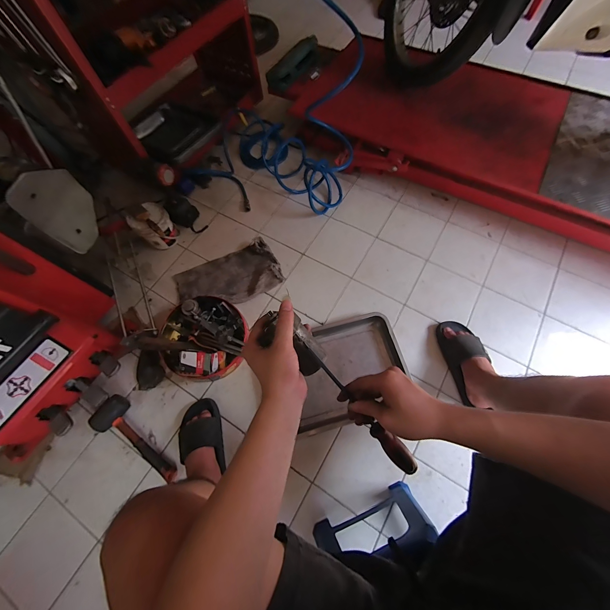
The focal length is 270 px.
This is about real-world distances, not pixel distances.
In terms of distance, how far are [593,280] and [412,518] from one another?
3.149 ft

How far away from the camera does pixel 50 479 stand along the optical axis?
736 millimetres

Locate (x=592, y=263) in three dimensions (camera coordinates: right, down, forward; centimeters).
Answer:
(97.4, -14.2, 91.7)

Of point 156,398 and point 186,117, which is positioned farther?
point 186,117

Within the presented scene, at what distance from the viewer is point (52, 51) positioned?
0.651 meters

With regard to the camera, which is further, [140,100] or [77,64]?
[140,100]

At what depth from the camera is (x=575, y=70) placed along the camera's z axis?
1296mm

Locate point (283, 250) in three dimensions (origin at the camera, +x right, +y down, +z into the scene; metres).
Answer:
(-0.080, -0.201, 0.991)

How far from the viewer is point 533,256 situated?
3.132 ft

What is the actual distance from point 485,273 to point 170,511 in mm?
1041

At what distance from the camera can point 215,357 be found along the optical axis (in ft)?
2.614

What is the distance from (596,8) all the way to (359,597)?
4.305ft

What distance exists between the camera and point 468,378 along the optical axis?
73.8 cm

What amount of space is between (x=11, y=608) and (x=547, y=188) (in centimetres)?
179.4

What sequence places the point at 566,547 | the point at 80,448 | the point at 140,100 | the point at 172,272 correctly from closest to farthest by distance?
1. the point at 566,547
2. the point at 80,448
3. the point at 172,272
4. the point at 140,100

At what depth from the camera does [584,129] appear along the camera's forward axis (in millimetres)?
927

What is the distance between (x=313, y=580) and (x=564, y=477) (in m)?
0.320

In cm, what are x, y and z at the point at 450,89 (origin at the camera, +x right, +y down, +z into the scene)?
(55.0, -81.4, 102.1)

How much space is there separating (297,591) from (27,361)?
2.324 feet

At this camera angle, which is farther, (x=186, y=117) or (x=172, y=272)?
(x=186, y=117)

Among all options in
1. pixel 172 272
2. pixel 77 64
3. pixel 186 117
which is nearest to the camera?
pixel 77 64

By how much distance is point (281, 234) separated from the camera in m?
0.999

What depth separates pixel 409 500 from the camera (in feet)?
2.024
